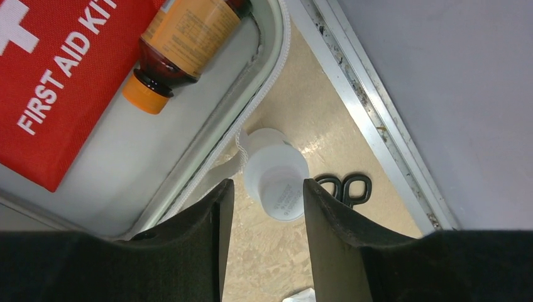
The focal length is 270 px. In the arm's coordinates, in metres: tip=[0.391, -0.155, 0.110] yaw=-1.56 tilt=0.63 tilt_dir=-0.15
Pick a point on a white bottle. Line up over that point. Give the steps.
White bottle: pixel (277, 181)
Where the gripper would land: (267, 179)
Error right in the picture ≈ 0.006 m
Error up in the picture ≈ 0.000 m
Picture right, in the arm's axes = (cos(yaw), sin(yaw)) = (cos(-1.56), sin(-1.56)) = (0.011, -1.000)
Picture up, in the arm's axes = (-sin(yaw), cos(yaw)) = (1.000, 0.011)
Move = error right × picture right + error up × picture up = 0.006 × (0.011, -1.000) + 0.000 × (1.000, 0.011) = (0.000, -0.006) m
Goal = tip + move = (0.391, -0.155) + (0.000, -0.006) = (0.391, -0.161) m
Distance to move = √(0.000² + (-0.006)²) = 0.006 m
Lined up to begin with (within 0.02 m)? 0.006 < 0.02, so yes
